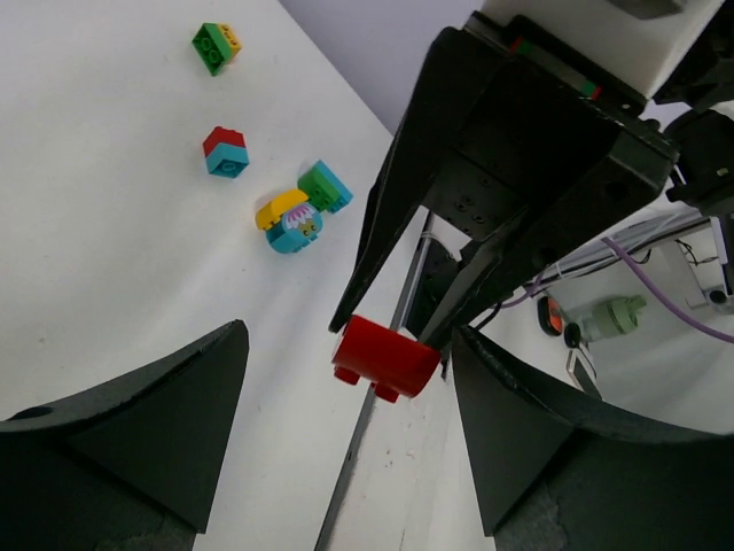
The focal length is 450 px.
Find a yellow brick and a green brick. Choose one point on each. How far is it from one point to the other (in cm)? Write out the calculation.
Yellow brick: at (271, 212), depth: about 47.2 cm
Green brick: at (210, 43), depth: about 51.0 cm
Difference across the image: about 21.6 cm
Depth difference = 51.0 - 47.2 = 3.8 cm
Total distance = sqrt(difference across the image^2 + depth difference^2) = sqrt(21.6^2 + 3.8^2) = 21.9 cm
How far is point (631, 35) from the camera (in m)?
0.124
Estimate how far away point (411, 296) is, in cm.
63.2
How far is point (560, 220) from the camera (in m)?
0.148
